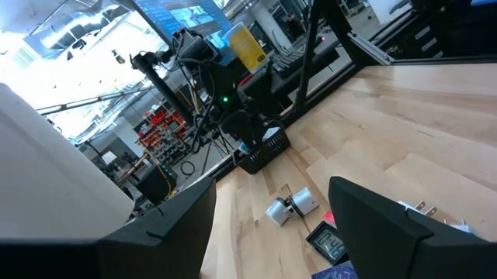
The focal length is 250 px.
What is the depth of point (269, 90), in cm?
105.9
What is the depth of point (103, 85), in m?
3.733
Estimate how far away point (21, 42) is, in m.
3.167
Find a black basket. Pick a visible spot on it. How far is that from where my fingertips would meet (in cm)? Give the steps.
Where the fingertips would meet: at (273, 185), depth ≈ 11.0 cm
Black basket: at (259, 157), depth ≈ 61.9 cm
Ahead = object depth − fingertip depth = 61.9 − 11.0 = 50.9 cm
Right of the fingertips ≈ 1.2 cm
Down from the fingertips ≈ 1.9 cm
Straight-line distance = √(ahead² + right² + down²) = √(50.9² + 1.2² + 1.9²) = 50.9 cm
